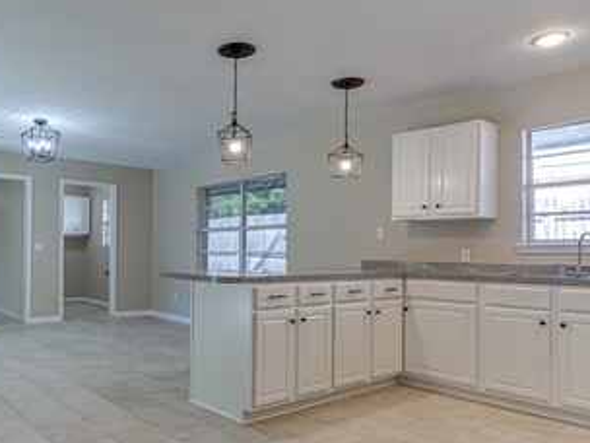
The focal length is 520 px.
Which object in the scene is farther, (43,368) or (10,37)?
(43,368)

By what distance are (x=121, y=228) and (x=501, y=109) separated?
220 inches

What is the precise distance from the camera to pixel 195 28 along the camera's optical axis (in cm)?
317

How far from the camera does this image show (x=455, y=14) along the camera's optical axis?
3.27m

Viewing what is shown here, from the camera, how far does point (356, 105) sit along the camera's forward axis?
16.8ft

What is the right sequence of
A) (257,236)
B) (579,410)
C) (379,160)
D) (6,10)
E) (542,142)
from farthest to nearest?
(257,236) → (379,160) → (542,142) → (579,410) → (6,10)

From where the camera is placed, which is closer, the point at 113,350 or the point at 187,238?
the point at 113,350

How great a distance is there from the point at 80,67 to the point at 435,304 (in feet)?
10.5

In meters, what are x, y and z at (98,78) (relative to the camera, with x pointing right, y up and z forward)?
(-1.57, 1.13, 3.97)

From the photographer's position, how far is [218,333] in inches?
134

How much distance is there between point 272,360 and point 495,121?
2.75m

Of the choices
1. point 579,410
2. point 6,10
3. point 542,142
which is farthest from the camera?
point 542,142

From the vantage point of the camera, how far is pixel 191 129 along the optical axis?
5.77m

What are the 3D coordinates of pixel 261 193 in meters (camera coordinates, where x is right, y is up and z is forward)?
(-0.50, 0.36, 6.92)

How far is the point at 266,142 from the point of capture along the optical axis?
658 cm

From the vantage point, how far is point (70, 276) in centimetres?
972

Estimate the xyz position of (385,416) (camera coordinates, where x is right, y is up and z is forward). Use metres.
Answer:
(0.55, -1.27, 3.54)

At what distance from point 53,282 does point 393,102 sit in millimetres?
5181

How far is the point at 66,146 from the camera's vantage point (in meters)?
6.51

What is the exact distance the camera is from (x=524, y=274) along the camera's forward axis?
4.09m

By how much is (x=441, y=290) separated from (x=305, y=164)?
2473 millimetres

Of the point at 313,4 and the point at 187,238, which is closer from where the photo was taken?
the point at 313,4

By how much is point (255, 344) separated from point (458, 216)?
7.04 ft
